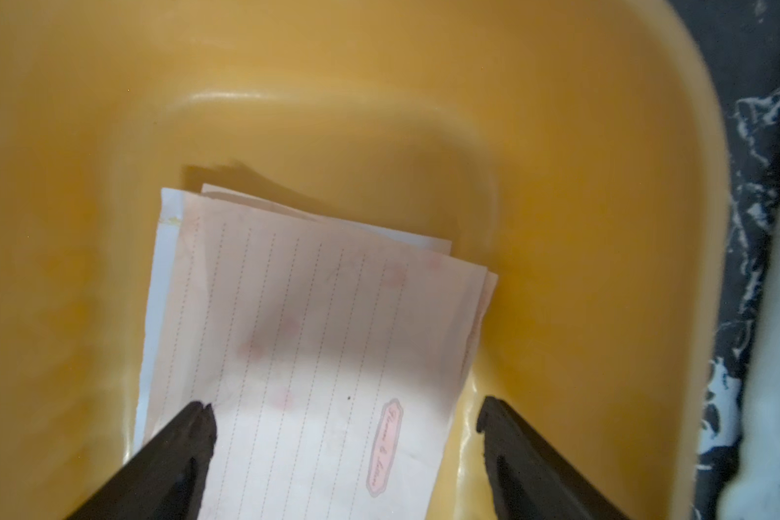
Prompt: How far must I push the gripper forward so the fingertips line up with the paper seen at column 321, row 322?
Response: approximately 2.6 cm

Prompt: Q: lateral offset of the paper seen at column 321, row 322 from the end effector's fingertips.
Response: 1.0 cm left

